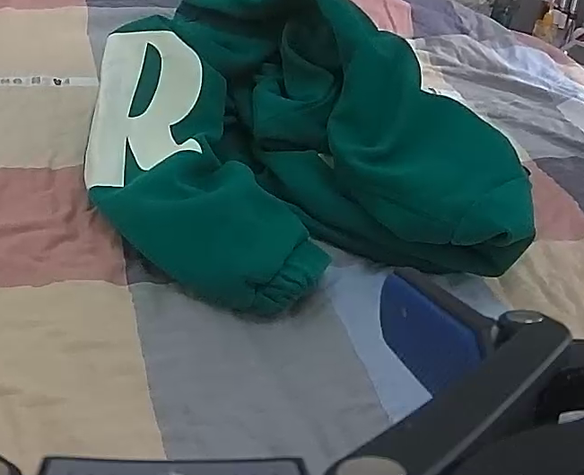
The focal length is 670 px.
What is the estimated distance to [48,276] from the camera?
506 mm

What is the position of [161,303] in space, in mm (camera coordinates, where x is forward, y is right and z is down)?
(495, -95, 50)

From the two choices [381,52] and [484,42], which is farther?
[484,42]

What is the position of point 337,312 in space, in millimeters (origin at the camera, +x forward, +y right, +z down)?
(510, 35, 57)

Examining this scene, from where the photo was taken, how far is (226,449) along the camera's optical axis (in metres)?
0.40

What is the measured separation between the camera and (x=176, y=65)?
65.7 cm

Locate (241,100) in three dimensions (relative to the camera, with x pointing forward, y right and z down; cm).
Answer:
(68.1, -5.0, -13.9)

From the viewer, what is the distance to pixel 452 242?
1.738ft

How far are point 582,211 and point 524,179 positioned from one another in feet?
1.02

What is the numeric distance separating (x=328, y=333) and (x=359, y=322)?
0.03 meters

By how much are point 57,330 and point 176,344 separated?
0.08 m

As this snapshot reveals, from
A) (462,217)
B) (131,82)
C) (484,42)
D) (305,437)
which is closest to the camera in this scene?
(305,437)

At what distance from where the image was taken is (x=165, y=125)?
625 millimetres

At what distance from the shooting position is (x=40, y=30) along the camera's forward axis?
37.00 inches

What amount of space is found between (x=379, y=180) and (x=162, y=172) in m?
0.18

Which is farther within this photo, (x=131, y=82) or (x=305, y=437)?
(x=131, y=82)

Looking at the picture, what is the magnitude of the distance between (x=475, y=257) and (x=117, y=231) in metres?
0.29

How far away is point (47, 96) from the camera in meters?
0.80

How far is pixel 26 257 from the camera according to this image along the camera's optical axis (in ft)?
1.71

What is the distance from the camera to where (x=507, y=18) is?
5.727 feet

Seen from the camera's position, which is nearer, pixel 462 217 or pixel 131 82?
pixel 462 217

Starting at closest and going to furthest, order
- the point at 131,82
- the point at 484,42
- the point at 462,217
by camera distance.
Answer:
1. the point at 462,217
2. the point at 131,82
3. the point at 484,42

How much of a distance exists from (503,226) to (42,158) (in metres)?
0.46
